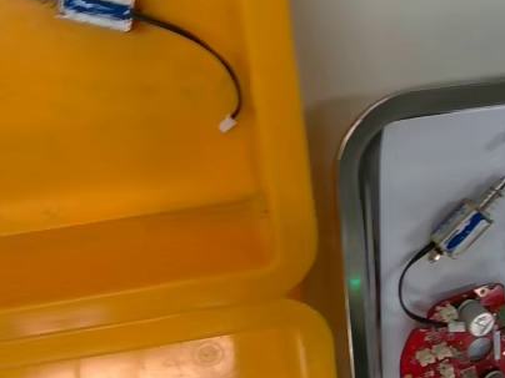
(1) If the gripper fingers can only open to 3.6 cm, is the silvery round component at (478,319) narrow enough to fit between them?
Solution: Yes.
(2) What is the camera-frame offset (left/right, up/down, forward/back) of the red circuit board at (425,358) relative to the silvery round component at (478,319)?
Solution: 2.5 cm left, 2.7 cm down, 1.7 cm forward.
